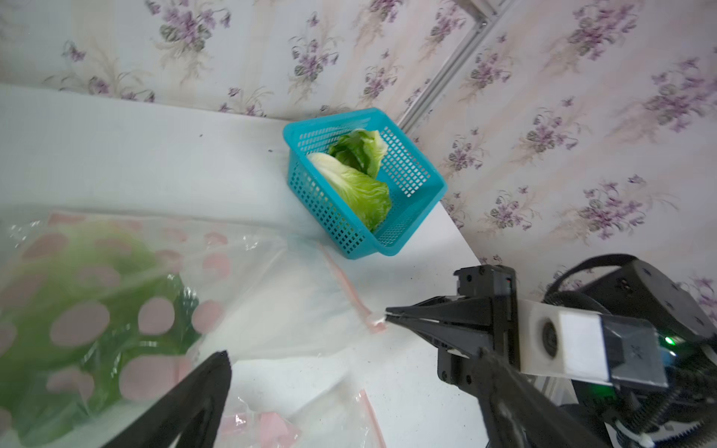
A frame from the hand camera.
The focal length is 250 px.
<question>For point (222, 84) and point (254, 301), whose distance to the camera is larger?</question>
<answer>point (222, 84)</answer>
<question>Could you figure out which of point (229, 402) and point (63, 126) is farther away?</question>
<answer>point (63, 126)</answer>
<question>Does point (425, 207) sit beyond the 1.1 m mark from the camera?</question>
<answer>no</answer>
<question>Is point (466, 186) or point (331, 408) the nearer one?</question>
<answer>point (331, 408)</answer>
